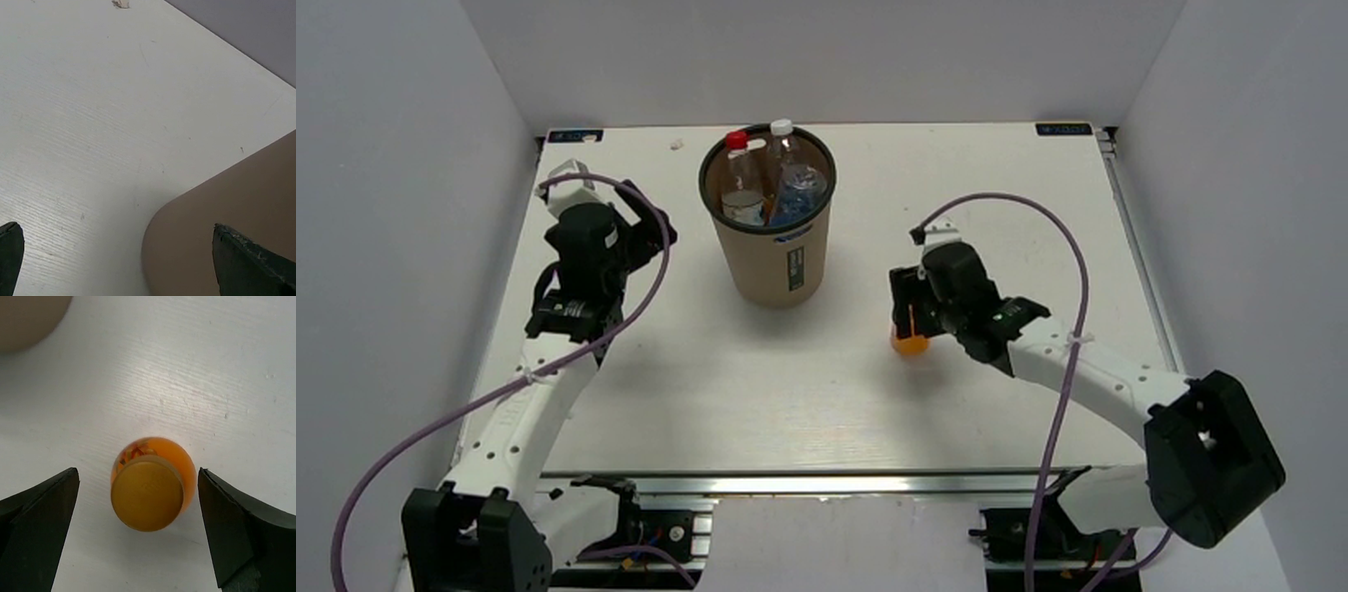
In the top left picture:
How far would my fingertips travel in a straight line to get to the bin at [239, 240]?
0.054 metres
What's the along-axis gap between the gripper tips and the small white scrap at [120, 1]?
0.413 metres
